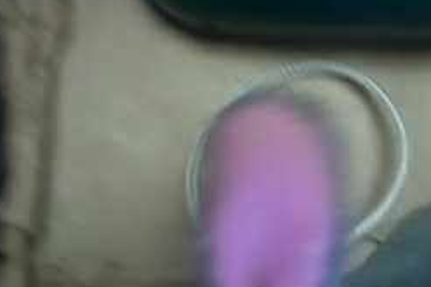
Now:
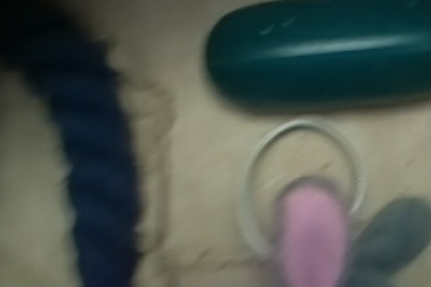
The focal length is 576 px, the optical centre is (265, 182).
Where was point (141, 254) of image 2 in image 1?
[2, 258]
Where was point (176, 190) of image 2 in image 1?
[70, 156]
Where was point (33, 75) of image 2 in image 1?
out of view
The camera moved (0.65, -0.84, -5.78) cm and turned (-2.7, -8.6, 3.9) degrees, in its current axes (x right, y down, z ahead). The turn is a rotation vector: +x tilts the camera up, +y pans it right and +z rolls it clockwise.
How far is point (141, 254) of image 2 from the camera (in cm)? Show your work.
In image 1: (2, 258)
Lens distortion: too large to triangulate
Depth by eye ≈ 13.9 cm
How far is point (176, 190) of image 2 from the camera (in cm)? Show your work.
In image 1: (70, 156)
Lens distortion: small
Corrected for the turn = (70, 156) rotated by (2.7, 8.6, -3.9) degrees = (160, 140)
Shift in y = 140 - 190 = -50 px
Pixels from centre = 140 - 182 = -42 px
Depth = (focal length * move down - pixels from centre * move ahead) / shift = (576 * (-0.84) - (-42) * (-5.78)) / (-50) = (-483.84 - 242.76) / (-50) = -726.6 / (-50) = 14.5 cm
